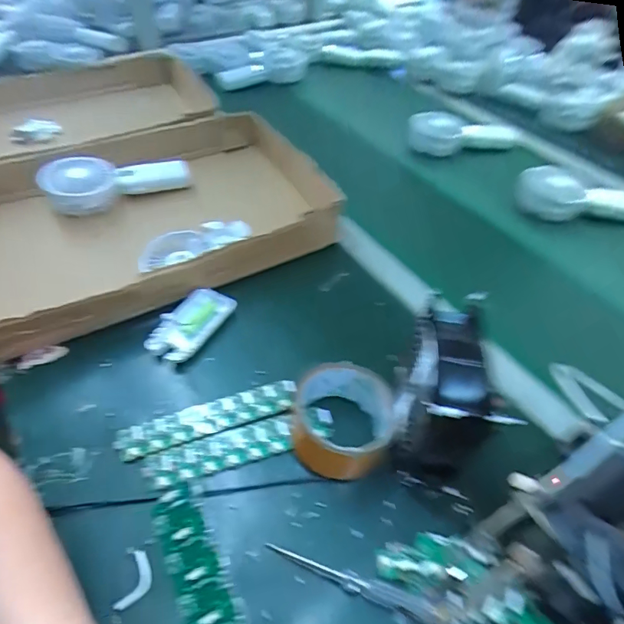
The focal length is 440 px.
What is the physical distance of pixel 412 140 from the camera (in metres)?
0.726

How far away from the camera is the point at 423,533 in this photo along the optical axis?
34.9 cm

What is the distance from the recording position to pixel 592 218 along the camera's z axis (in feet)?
2.000

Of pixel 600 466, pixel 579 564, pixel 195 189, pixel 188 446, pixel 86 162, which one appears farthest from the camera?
pixel 195 189

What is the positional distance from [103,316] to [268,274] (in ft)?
0.618

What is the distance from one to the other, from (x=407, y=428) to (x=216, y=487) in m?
0.169

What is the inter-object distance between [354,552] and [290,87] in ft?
2.867

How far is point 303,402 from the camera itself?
423 millimetres

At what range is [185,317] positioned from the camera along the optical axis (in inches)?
18.55

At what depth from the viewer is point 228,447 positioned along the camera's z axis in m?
0.390

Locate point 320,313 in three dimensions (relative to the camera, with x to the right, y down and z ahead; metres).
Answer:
(0.009, 0.002, 0.517)

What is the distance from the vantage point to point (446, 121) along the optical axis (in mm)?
739

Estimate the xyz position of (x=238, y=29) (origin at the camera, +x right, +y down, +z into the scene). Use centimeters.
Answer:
(-16.8, -64.1, 100.4)

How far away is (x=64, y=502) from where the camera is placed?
0.359 meters

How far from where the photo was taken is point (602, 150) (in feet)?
2.406

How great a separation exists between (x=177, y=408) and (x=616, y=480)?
1.120 ft

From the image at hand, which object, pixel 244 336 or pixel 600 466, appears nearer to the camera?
pixel 600 466

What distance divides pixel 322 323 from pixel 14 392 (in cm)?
31.6

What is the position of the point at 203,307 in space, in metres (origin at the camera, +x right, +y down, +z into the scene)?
(-0.119, -0.005, 0.486)

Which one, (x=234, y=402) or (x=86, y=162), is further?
(x=86, y=162)

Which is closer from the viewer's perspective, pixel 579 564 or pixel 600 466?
pixel 600 466

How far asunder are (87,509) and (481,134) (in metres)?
0.766

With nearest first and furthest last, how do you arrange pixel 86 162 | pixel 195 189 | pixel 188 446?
pixel 188 446 → pixel 86 162 → pixel 195 189
